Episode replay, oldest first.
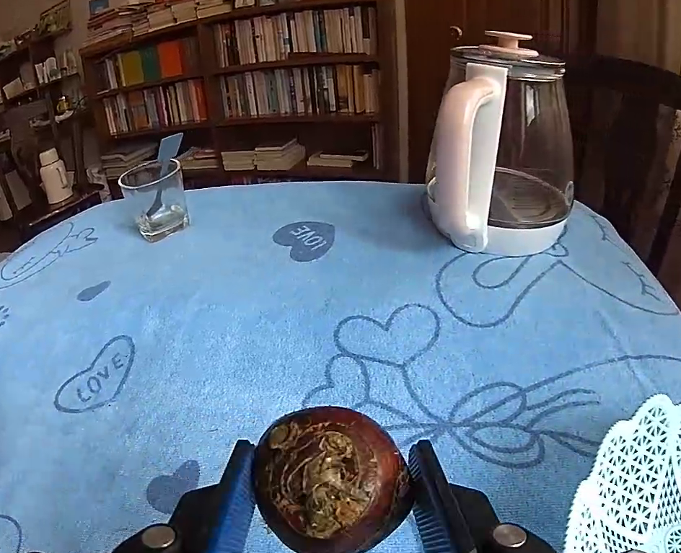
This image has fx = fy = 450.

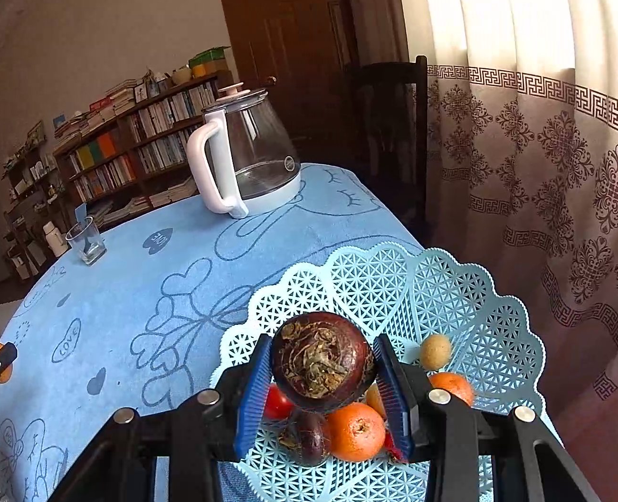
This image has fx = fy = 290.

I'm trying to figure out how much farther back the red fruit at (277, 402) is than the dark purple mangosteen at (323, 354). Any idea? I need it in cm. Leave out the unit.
6.5
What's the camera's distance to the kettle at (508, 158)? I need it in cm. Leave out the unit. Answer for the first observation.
36.4
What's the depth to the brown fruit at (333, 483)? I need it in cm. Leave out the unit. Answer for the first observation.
9.0
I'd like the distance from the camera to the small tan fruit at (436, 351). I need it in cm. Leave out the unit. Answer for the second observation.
18.3
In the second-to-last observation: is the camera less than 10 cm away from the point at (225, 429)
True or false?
False.
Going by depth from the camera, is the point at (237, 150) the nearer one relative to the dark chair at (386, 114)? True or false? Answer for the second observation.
True.
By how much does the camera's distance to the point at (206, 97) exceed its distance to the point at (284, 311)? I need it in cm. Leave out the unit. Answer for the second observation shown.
135.6
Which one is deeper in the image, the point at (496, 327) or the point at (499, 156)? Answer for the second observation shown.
point at (499, 156)
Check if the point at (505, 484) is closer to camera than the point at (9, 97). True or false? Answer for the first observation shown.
True.
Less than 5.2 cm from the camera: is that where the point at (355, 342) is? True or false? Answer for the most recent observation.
False.
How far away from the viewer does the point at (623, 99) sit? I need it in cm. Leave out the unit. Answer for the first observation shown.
95.6
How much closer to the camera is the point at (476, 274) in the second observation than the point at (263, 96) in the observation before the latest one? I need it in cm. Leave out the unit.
168.0
